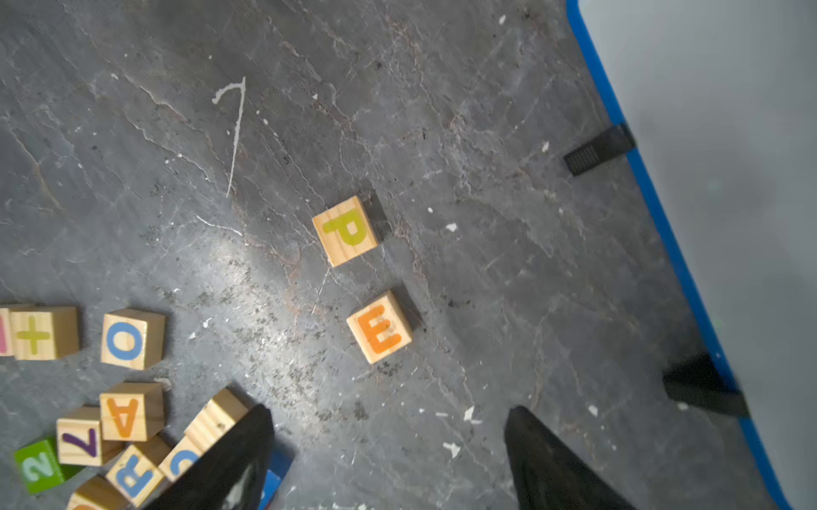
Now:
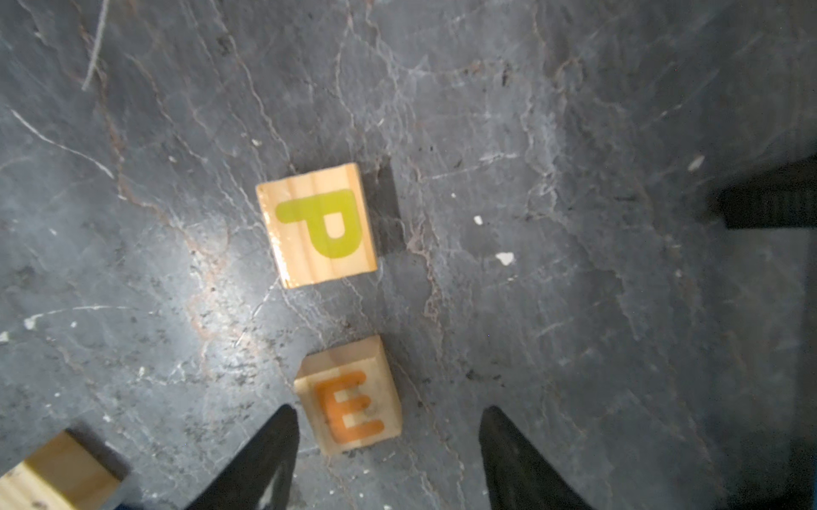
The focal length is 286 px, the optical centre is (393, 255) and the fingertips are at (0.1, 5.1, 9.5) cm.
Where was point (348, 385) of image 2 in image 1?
[375, 315]
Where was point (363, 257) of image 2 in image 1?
[369, 240]
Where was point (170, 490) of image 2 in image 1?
[285, 420]
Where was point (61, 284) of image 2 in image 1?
[220, 298]
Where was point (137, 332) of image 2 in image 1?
[259, 317]
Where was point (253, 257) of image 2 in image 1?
[314, 260]
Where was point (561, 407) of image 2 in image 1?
[517, 313]
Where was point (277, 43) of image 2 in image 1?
[310, 152]
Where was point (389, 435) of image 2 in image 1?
[405, 343]
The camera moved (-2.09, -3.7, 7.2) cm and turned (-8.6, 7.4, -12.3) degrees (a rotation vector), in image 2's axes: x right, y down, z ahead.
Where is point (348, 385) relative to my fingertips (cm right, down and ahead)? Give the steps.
Match in image 1: (375, 315)
Lens distortion: small
Without the rotation = (375, 315) rotated by (8.6, -7.4, 12.3) degrees = (330, 263)
Disparity in y = 263 - 385 = -122 px
Pixels from centre = 263 - 255 = 8 px
Depth = (focal length * move down - pixels from centre * move ahead) / disparity = (286 * (-3.7) - 8 * 7.2) / (-122) = (-1058.2 - 57.6) / (-122) = -1115.8 / (-122) = 9.1 cm
Right of the camera: about -1.4 cm
Down from the camera: about 3.9 cm
From the fingertips = (right, down, depth) - fingertips = (-1.4, 3.9, 9.1) - (0.1, 5.1, 9.5) = (-1.5, -1.2, -0.4) cm
Is that point where the fingertips would close? maybe
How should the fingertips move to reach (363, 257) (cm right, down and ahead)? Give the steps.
Match in image 1: (369, 240)
Lens distortion: small
Without the rotation = (369, 240) rotated by (8.6, -7.4, 12.3) degrees = (339, 187)
Disparity in y = 187 - 257 = -70 px
Pixels from centre = 187 - 255 = -68 px
Depth = (focal length * move down - pixels from centre * move ahead) / disparity = (286 * (-3.7) - (-68) * 7.2) / (-70) = (-1058.2 - (-489.6)) / (-70) = -568.6 / (-70) = 8.1 cm
Right of the camera = (x - centre x) * depth / focal length = (363 - 393) * 8.1 / 286 = -0.8 cm
Down from the camera = (y - centre y) * depth / focal length = (257 - 255) * 8.1 / 286 = 0.1 cm
From the fingertips = (right, down, depth) - fingertips = (-0.8, 0.1, 8.1) - (0.1, 5.1, 9.5) = (-0.9, -5.0, -1.4) cm
Is that point where the fingertips would close? no
